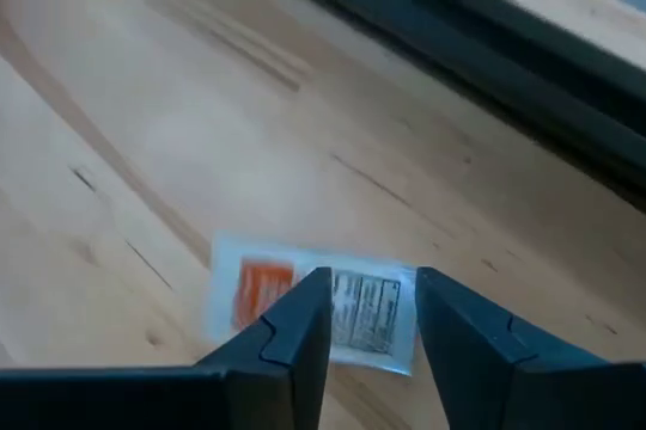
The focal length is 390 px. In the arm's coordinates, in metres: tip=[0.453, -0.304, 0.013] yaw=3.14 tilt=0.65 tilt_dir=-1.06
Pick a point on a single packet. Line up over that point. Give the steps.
Single packet: at (365, 313)
Going straight down, the gripper lands at: (385, 283)
Gap right in the image ~ -0.007 m
Gap up in the image ~ -0.009 m
Image right, in the arm's axes = (cos(yaw), sin(yaw)) = (cos(3.14), sin(3.14)) = (-1.000, 0.002)
Image up, in the arm's axes = (-sin(yaw), cos(yaw)) = (-0.002, -1.000)
Move = gap right * image right + gap up * image up = -0.007 * (-1.000, 0.002) + (-0.009) * (-0.002, -1.000) = (0.007, 0.009) m
New position = tip + move = (0.453, -0.304) + (0.007, 0.009) = (0.460, -0.295) m
Length of the move = sqrt(0.007**2 + 0.009**2) = 0.011 m
Already lined up (within 0.02 m)? 0.011 < 0.02, so yes
